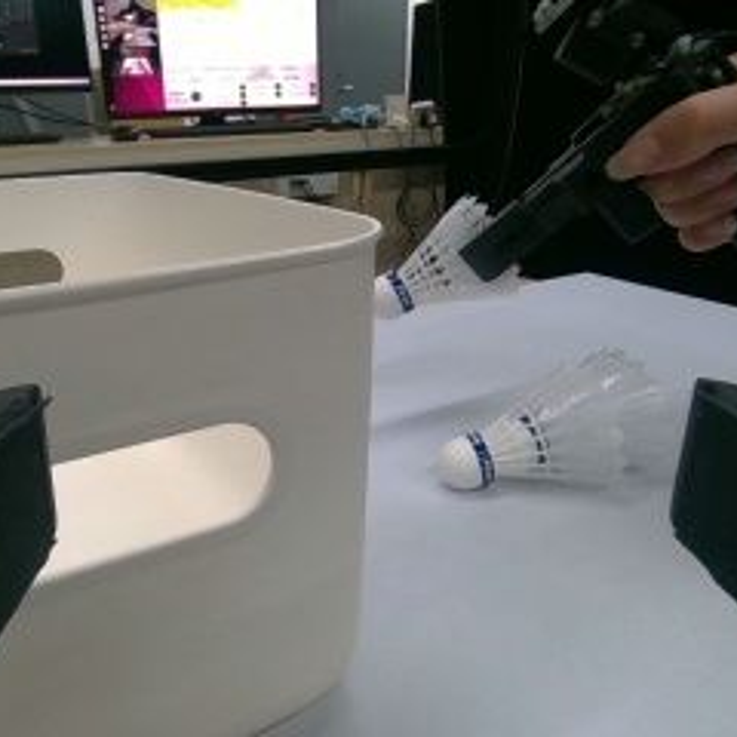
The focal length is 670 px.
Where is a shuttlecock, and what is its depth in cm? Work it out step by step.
Pixel: (560, 437)
Opposite edges: (526, 393), (586, 482)
Apparent size = √((586 - 526)² + (482 - 393)²) = 107 px
Real size ≈ 5.2 cm
Depth = focal length · real size / apparent size = 670 · 5.2 / 107 = 32.6 cm
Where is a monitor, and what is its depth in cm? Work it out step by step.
Pixel: (207, 59)
Opposite edges: (102, 61), (317, 61)
Apparent size = 317 - 102 = 215 px
Real size ≈ 57.9 cm
Depth = focal length · real size / apparent size = 670 · 57.9 / 215 = 180.4 cm
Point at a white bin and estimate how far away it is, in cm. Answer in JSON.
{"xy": [188, 336], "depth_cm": 13.9}
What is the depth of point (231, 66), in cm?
177.6
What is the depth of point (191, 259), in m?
0.302
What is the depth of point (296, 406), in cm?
16.1
